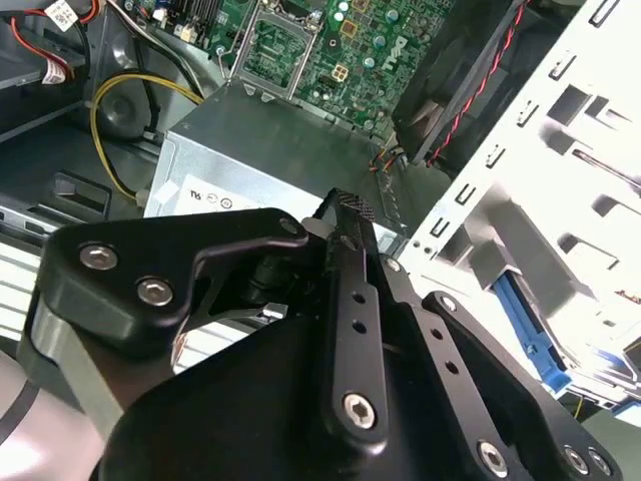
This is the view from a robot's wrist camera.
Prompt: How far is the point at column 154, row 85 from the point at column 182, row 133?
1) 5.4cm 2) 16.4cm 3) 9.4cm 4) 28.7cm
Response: 2

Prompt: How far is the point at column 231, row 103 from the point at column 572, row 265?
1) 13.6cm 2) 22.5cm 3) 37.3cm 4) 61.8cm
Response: 3

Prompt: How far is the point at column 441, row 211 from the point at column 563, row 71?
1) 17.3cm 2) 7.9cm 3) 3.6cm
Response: 2

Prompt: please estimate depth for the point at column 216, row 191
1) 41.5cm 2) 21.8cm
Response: 2

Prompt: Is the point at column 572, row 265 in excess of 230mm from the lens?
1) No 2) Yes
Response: 2

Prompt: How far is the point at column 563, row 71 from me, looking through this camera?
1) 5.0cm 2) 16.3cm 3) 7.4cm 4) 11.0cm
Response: 2

